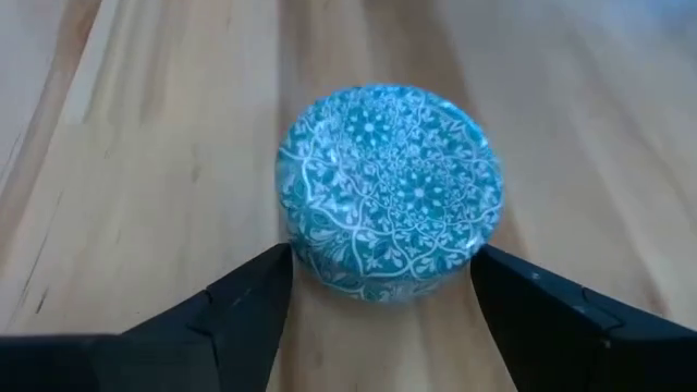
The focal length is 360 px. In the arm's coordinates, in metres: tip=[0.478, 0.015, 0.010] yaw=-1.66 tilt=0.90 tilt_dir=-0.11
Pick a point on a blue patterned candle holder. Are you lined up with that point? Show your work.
Blue patterned candle holder: pixel (388, 186)
Where the gripper would land if it went straight down: (389, 258)
Offset right in the image ≈ -0.003 m
Offset up in the image ≈ 0.009 m
Image right, in the arm's axes = (cos(yaw), sin(yaw)) = (cos(-1.66), sin(-1.66)) = (-0.089, -0.996)
Image up, in the arm's axes = (-sin(yaw), cos(yaw)) = (0.996, -0.089)
Move = offset right × image right + offset up × image up = -0.003 × (-0.089, -0.996) + 0.009 × (0.996, -0.089) = (0.009, 0.002) m
Goal = tip + move = (0.478, 0.015) + (0.009, 0.002) = (0.487, 0.017) m
Length of the move = √(0.009² + 0.002²) = 0.009 m
Lined up (within 0.02 m)? 0.009 < 0.02, so yes
